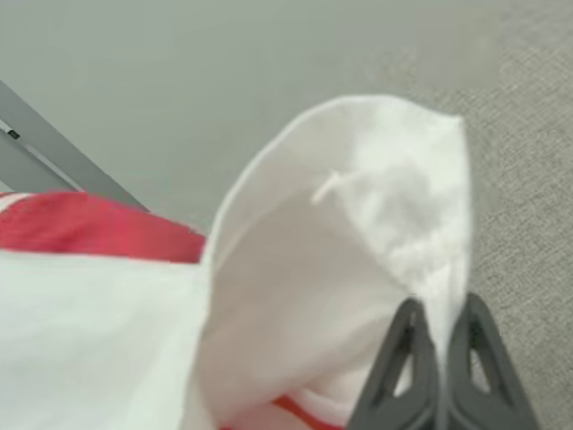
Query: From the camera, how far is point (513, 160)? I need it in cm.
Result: The camera depth at point (513, 160) is 21.5cm.
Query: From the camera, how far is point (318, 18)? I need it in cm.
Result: The camera depth at point (318, 18) is 66.1cm.
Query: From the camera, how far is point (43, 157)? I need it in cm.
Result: The camera depth at point (43, 157) is 69.2cm.
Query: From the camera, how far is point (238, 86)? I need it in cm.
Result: The camera depth at point (238, 86) is 68.2cm.
